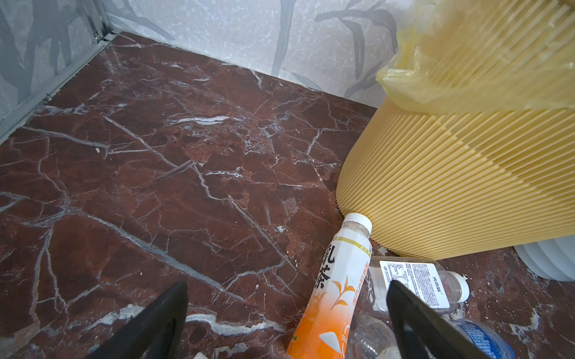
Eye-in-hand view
The tool-frame vertical offset from the gripper line to the yellow bin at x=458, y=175 comes out to 0.6 cm up.
To land the fingertips on the white-and-orange tea bottle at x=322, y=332, translate the gripper 3.7 cm to the right, 12.8 cm down and 5.2 cm forward.
The remaining forward travel before the fingers are even with the yellow bin is 10.6 cm.
Measured against the claw, the yellow bin lies right.
